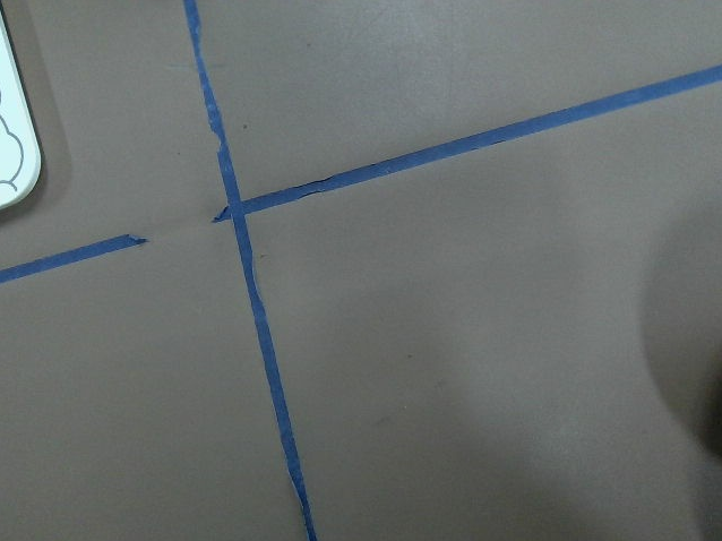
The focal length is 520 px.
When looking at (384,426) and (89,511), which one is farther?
(89,511)

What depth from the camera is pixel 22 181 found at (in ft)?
1.33

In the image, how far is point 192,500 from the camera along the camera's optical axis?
384 millimetres

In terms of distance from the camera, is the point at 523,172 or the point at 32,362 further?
the point at 32,362

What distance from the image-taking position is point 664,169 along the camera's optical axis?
339mm

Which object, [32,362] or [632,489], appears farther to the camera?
[32,362]

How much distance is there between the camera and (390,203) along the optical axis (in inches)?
14.40

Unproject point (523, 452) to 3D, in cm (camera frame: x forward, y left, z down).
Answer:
(35.0, -10.9, 12.2)

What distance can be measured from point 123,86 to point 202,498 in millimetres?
313

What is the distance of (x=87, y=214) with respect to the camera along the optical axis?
40.0 cm

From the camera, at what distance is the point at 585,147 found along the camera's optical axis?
34.7 cm

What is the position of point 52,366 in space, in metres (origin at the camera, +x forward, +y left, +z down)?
(0.403, 0.237, 0.074)

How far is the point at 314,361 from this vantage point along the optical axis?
372 mm

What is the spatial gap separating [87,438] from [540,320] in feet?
1.13

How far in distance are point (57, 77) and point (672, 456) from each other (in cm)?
51.9

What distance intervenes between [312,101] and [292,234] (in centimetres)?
9.7

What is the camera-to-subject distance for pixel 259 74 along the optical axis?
0.38m

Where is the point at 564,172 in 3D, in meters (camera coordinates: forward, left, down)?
(0.348, -0.135, -0.065)

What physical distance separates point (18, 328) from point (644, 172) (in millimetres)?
470

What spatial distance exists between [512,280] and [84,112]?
0.34m

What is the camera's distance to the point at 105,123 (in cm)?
39.9
